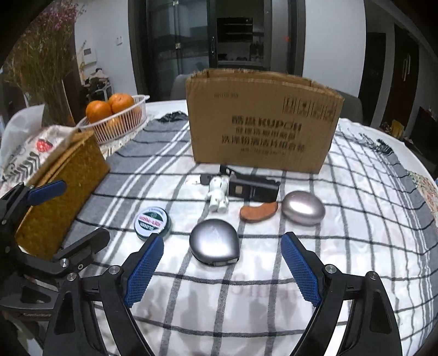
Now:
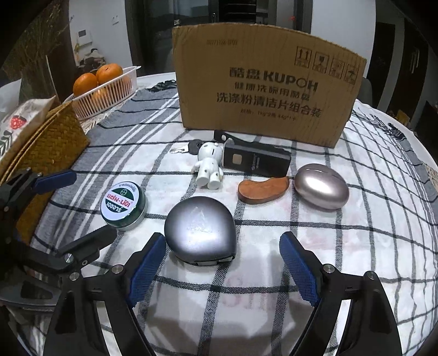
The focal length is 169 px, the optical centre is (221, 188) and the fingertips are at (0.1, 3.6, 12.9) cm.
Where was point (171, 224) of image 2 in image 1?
[194, 239]
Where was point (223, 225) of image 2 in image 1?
[231, 238]
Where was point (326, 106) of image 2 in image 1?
[308, 142]
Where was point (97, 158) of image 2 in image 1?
[121, 185]
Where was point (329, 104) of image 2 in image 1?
[311, 140]
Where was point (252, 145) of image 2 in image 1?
[250, 179]
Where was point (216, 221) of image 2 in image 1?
[225, 235]
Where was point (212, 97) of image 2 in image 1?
[218, 139]
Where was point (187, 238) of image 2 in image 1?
[206, 247]
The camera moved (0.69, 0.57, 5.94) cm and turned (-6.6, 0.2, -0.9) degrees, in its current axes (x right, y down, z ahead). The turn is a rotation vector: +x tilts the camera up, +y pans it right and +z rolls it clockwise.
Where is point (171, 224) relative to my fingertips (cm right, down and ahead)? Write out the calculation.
Same point in image 1: (194, 239)
Lens distortion: small
Corrected for the turn = (194, 239) rotated by (6.6, -0.2, 0.9) degrees = (194, 218)
Parallax in x = 194 - 171 = 23 px
Pixels from centre = 194 - 221 = -27 px
Depth = (focal length · move right - pixels from centre · move ahead) / parallax = (169 · 0.69 - (-27) · 5.94) / 23 = (116.61 - (-160.38)) / 23 = 276.99 / 23 = 12.0 cm
Right of the camera ≈ -3.7 cm
Down from the camera ≈ 2.7 cm
From the fingertips = (right, down, depth) - fingertips = (-3.7, 2.7, 12.0) - (0.1, 3.6, 12.9) = (-3.8, -0.9, -0.9) cm
Would closing now pinch that exact spot? maybe
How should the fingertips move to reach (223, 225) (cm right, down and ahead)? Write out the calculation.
Same point in image 1: (231, 238)
Lens distortion: small
Corrected for the turn = (231, 238) rotated by (6.6, -0.2, 0.9) degrees = (230, 218)
Parallax in x = 230 - 223 = 7 px, too small to triangulate
Estimated depth ≈ 11.6 cm
Right of the camera = (x - centre x) · depth / focal length = (223 - 221) · 11.6 / 169 = 0.1 cm
Down from the camera = (y - centre y) · depth / focal length = (225 - 188) · 11.6 / 169 = 2.5 cm
From the fingertips = (right, down, depth) - fingertips = (0.1, 2.5, 11.6) - (0.1, 3.6, 12.9) = (0.0, -1.1, -1.3) cm
Would closing now pinch that exact spot? maybe
